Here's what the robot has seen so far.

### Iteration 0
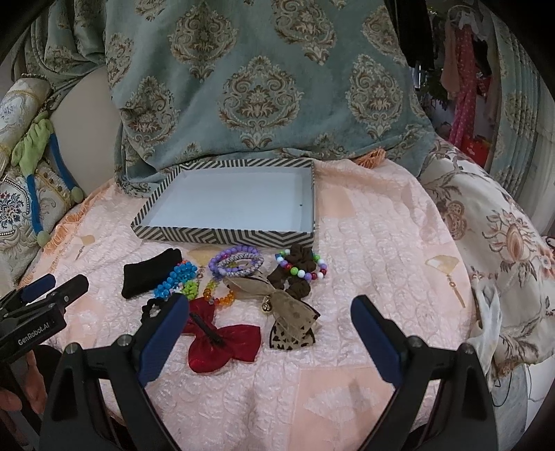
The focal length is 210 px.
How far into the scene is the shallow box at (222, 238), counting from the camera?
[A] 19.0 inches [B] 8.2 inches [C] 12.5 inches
[C]
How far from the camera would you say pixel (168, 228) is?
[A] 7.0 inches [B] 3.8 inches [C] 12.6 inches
[C]

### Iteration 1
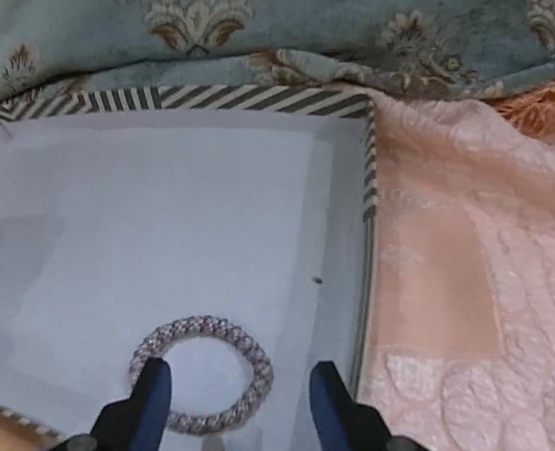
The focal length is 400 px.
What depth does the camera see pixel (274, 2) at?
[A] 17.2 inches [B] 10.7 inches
[B]
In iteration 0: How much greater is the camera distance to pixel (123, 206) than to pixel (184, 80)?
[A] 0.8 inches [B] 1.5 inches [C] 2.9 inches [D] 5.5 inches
[C]
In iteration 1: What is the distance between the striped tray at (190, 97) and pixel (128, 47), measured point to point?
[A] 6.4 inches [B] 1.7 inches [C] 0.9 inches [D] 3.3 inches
[D]
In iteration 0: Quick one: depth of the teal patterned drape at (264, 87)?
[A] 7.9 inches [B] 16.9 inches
[B]
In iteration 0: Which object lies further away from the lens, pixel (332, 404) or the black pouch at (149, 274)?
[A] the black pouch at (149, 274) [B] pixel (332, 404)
[A]
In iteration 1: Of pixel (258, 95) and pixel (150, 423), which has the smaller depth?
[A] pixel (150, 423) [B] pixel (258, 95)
[A]
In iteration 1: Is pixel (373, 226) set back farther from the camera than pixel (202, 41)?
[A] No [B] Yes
[A]
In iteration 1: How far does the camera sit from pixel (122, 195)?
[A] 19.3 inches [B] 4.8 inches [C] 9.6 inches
[C]
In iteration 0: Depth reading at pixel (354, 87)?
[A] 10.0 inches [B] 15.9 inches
[B]
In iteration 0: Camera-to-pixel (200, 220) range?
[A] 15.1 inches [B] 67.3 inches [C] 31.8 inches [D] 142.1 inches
[A]
